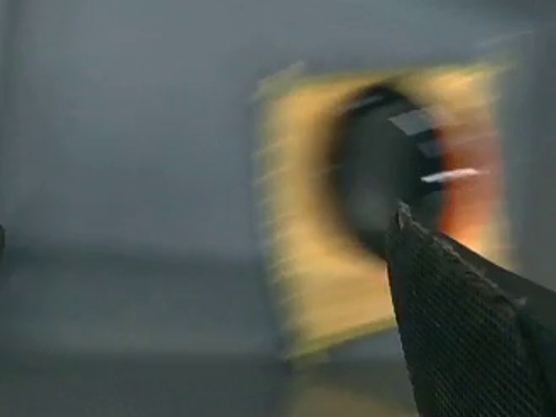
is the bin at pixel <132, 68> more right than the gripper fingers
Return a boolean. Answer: false
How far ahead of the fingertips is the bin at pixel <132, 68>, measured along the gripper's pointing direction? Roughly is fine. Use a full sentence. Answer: For the fingertips to be even with the bin at pixel <132, 68>, the arm must advance 26 centimeters.
